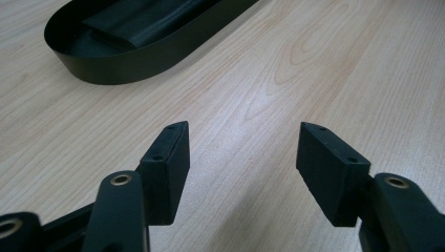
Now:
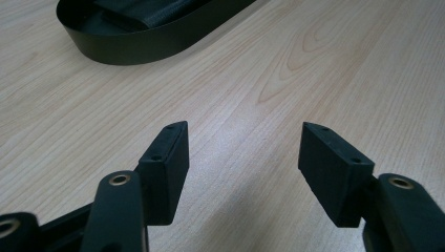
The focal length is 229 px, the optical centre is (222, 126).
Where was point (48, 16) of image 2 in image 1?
[38, 36]
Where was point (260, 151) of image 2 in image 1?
[246, 172]
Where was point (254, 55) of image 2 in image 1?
[241, 69]
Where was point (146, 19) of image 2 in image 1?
[133, 38]
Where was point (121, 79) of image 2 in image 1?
[109, 99]
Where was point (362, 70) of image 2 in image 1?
[349, 82]
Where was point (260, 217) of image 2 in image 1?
[246, 242]
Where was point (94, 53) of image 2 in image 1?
[83, 74]
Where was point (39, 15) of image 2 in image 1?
[30, 35]
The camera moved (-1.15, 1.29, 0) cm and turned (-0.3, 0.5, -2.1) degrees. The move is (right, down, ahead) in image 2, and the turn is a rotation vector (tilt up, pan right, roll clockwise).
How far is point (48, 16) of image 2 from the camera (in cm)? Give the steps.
In image 1: (38, 36)
Lens distortion: small
Corrected for the turn = (38, 36) rotated by (0.3, -0.5, 2.1) degrees = (38, 27)
Parallax in y = 27 - 16 = 11 px
Pixels from centre = 27 - 126 = -99 px
Depth = (focal length * move down - pixels from centre * move ahead) / parallax = (229 * 1.29 - (-99) * 0) / 11 = (295.41 - 0) / 11 = 295.41 / 11 = 26.9 cm
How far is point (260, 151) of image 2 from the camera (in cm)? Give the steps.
In image 1: (246, 172)
Lens distortion: small
Corrected for the turn = (246, 172) rotated by (0.3, -0.5, 2.1) degrees = (242, 172)
Parallax in y = 172 - 151 = 21 px
Pixels from centre = 172 - 126 = 46 px
Depth = (focal length * move down - pixels from centre * move ahead) / parallax = (229 * 1.29 - 46 * 0) / 21 = (295.41 - 0) / 21 = 295.41 / 21 = 14.1 cm
